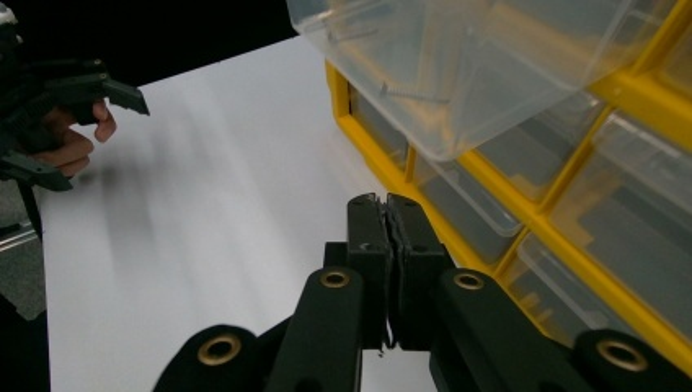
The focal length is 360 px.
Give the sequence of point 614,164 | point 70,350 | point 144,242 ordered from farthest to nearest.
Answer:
point 144,242, point 70,350, point 614,164

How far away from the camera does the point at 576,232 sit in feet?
0.63

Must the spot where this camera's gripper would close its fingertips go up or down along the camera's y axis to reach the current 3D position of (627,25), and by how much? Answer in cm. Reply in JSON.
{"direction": "up", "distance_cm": 6.2}

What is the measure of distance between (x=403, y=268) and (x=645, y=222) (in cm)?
14.6

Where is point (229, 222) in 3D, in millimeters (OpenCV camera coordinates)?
(-120, 28, 366)

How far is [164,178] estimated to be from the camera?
1.333ft

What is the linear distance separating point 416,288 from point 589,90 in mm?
134

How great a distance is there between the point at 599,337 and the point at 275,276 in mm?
296

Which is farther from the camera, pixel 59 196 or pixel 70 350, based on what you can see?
pixel 59 196

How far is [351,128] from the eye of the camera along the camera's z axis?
1.328 feet

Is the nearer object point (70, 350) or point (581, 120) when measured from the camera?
point (581, 120)

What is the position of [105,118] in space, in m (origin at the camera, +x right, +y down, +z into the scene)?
(-0.228, -0.073, 0.335)

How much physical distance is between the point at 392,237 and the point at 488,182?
16.6 centimetres

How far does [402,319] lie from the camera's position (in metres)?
0.08

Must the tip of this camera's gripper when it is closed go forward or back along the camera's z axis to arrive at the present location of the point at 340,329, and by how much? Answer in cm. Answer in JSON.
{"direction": "back", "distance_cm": 5.6}

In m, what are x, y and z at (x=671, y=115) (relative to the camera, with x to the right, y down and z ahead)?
(0.119, -0.029, 0.129)

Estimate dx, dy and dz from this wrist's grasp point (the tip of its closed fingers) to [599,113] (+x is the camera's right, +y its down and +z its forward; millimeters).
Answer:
(101, -42, 40)

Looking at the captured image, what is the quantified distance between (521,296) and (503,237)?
5.2 cm

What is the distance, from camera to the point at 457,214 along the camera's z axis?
30.0 centimetres

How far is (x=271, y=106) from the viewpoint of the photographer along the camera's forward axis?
0.47m

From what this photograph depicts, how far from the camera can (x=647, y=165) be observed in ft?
0.46

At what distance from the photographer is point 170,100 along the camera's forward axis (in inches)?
19.31

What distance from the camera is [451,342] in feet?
0.22

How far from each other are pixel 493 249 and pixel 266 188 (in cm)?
23.7

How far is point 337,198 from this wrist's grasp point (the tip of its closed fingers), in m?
0.26

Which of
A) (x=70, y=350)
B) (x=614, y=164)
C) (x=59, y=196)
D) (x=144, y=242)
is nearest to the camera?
(x=614, y=164)

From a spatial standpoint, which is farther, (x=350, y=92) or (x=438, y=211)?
(x=350, y=92)
